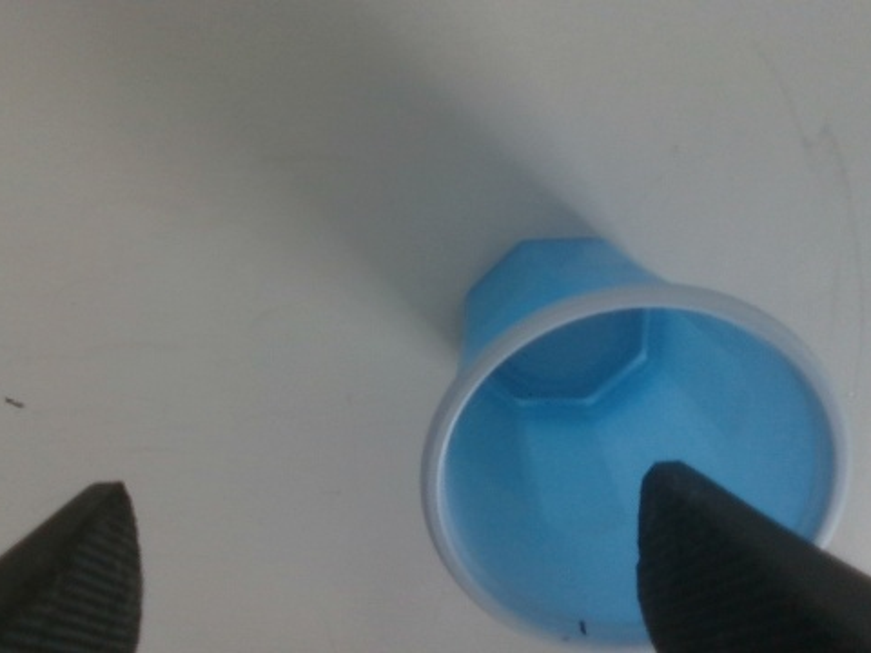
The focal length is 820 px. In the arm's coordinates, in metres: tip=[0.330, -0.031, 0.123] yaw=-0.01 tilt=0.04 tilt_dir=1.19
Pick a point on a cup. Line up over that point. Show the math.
Cup: at (568, 452)
Spot straight below the gripper: (378, 324)
Gap right in the picture ≈ 0.044 m
Gap up in the picture ≈ -0.026 m
Picture right, in the arm's axes = (cos(yaw), sin(yaw)) = (cos(-0.01), sin(-0.01)) = (1.000, -0.010)
Picture up, in the arm's axes = (-sin(yaw), cos(yaw)) = (0.010, 1.000)
Move = gap right × picture right + gap up × picture up = 0.044 × (1.000, -0.010) + (-0.026) × (0.010, 1.000) = (0.044, -0.026) m
Target = tip + move = (0.330, -0.031) + (0.044, -0.026) = (0.374, -0.057) m
Distance to move = √(0.044² + (-0.026)²) = 0.051 m
Lined up before the move (within 0.02 m)? 0.051 ≥ 0.02, so no
